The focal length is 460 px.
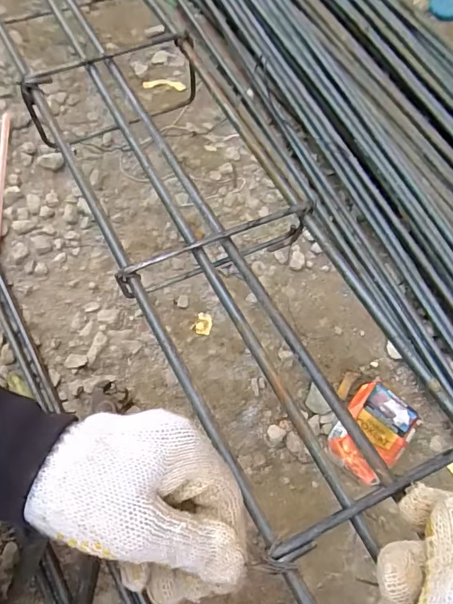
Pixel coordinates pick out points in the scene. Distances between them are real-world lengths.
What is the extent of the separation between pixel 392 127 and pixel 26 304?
46.7cm

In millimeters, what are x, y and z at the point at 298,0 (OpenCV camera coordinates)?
(98, -409, 683)

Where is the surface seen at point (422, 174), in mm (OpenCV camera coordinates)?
(226, -143, 555)

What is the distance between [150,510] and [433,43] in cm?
69.6

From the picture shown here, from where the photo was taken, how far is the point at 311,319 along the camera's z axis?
0.496 metres

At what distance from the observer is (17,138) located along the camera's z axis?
57.1cm

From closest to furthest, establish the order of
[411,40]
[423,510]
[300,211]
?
[423,510] → [300,211] → [411,40]

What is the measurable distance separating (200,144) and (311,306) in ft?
0.784

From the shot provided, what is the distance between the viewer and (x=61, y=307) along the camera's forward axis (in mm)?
479

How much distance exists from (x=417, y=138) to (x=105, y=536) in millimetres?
563

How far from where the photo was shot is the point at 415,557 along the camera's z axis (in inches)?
7.91

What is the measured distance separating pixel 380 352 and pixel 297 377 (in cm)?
9.6

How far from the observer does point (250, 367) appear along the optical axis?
0.468 m

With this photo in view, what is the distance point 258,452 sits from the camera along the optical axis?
0.429m

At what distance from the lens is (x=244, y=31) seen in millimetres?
647

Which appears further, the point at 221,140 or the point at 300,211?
the point at 221,140

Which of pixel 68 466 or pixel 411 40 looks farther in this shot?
pixel 411 40

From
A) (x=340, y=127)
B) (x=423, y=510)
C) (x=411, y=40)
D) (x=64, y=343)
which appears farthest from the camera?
(x=411, y=40)

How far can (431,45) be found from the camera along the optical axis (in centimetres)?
64.8

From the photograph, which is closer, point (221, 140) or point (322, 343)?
point (322, 343)

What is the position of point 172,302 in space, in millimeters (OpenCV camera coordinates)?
(-57, 3, 487)

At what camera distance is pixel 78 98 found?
0.612 m

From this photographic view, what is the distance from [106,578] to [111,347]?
0.207 m
